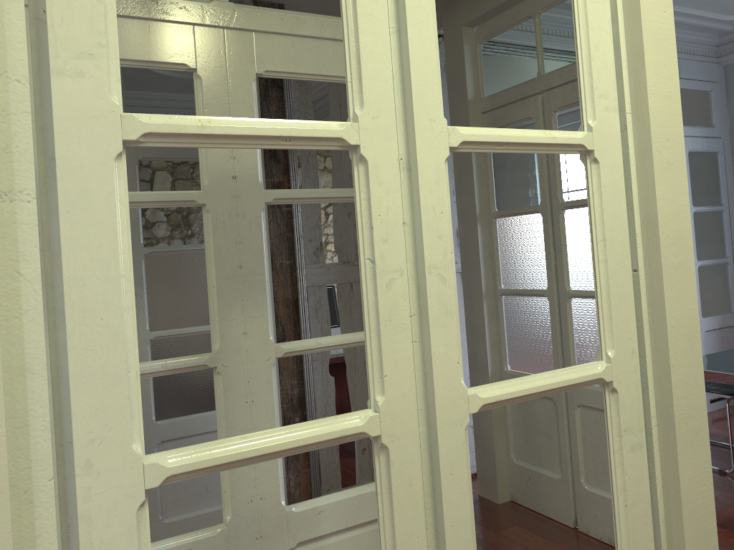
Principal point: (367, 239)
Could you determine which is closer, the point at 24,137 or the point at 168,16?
the point at 24,137

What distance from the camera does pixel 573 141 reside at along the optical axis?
3.86 feet

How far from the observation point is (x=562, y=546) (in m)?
2.97

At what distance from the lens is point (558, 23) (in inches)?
121

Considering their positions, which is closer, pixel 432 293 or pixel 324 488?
pixel 432 293

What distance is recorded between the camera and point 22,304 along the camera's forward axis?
2.41ft

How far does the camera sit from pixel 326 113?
20.9 feet

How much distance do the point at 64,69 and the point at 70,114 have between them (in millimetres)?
55

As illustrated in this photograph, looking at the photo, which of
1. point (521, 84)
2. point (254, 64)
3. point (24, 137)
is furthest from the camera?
point (521, 84)

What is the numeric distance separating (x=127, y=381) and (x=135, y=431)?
65 mm

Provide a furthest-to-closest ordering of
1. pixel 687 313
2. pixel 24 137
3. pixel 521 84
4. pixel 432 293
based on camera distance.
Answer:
1. pixel 521 84
2. pixel 687 313
3. pixel 432 293
4. pixel 24 137

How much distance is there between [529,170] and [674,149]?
206 cm

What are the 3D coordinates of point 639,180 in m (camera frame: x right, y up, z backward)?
(0.54, 0.12, -1.25)

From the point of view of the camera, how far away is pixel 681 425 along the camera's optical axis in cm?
122

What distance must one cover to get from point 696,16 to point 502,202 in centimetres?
252

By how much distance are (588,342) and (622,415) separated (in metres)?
1.90

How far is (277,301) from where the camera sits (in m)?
3.39

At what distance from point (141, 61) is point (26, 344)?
1.10 meters

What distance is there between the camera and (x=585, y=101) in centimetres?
121

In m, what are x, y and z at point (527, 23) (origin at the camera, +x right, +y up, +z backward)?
(0.82, 1.11, -3.25)

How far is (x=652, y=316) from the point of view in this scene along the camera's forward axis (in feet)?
4.07

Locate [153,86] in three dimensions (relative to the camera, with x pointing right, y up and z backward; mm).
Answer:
(-1059, 759, -3142)

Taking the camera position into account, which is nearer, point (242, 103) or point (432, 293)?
point (432, 293)
